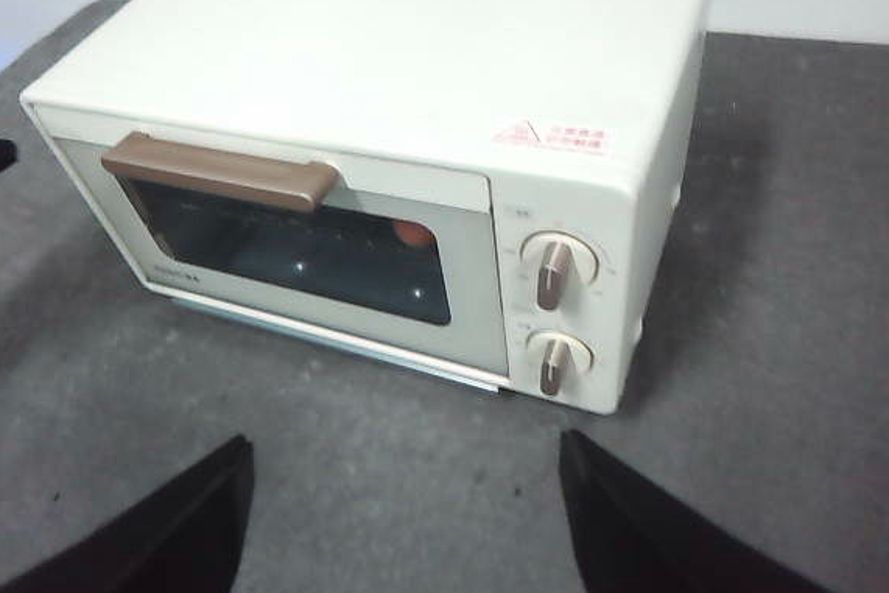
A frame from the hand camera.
[INFO] fingertip plane to the tan handle: 23.8 centimeters
[INFO] the tan handle left/right from fingers: left 6.7 centimeters
[INFO] pre-approach gripper alignment for the cream TOSHIBA toaster oven: left 0.4 centimeters / up 1.2 centimeters
[INFO] the cream TOSHIBA toaster oven forward distance from tips along the approach axis: 22.3 centimeters
